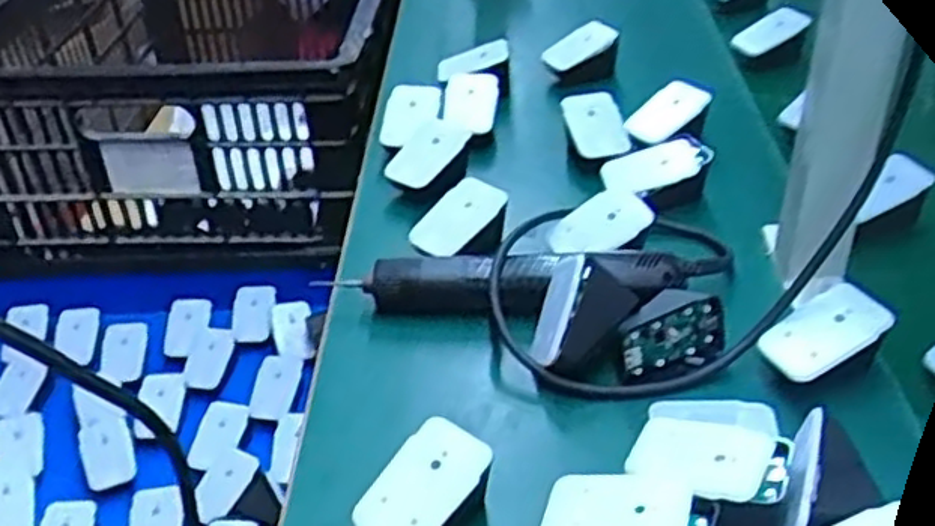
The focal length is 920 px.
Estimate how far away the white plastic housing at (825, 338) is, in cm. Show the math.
Opposite edges: (772, 366), (876, 300)
Actual size ≈ 7.1 cm
Size in pixels = √((876 - 772)² + (366 - 300)²) = 123 px
Distance = focal length × actual size / size in pixels = 920 × 7.1 / 123 = 53.1 cm
